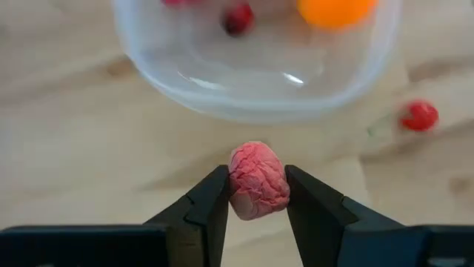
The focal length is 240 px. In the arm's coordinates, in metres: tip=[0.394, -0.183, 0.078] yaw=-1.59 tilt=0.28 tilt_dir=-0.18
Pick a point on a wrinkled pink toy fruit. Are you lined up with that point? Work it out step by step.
Wrinkled pink toy fruit: at (258, 167)
Going straight down, the gripper lands at: (261, 177)
Error right in the picture ≈ -0.004 m
Error up in the picture ≈ 0.008 m
Picture right, in the arm's axes = (cos(yaw), sin(yaw)) = (cos(-1.59), sin(-1.59)) = (-0.019, -1.000)
Picture up, in the arm's axes = (-sin(yaw), cos(yaw)) = (1.000, -0.019)
Move = error right × picture right + error up × picture up = -0.004 × (-0.019, -1.000) + 0.008 × (1.000, -0.019) = (0.008, 0.004) m
Target = tip + move = (0.394, -0.183) + (0.008, 0.004) = (0.402, -0.179) m
Length of the move = √(0.008² + 0.004²) = 0.009 m
Lined up (within 0.02 m)? 0.009 < 0.02, so yes
